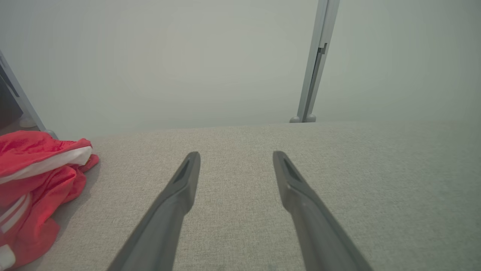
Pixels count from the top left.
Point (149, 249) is 138 millimeters above the work surface.
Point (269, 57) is 100 millimeters above the work surface.
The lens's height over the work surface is 194 millimeters.
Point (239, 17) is 211 millimeters above the work surface.
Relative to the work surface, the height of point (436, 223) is 0 millimeters.
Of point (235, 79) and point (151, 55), point (151, 55) is higher.
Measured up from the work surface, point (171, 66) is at 81 millimeters.
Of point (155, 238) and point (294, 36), point (155, 238) is lower.
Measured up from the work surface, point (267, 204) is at 0 millimeters.
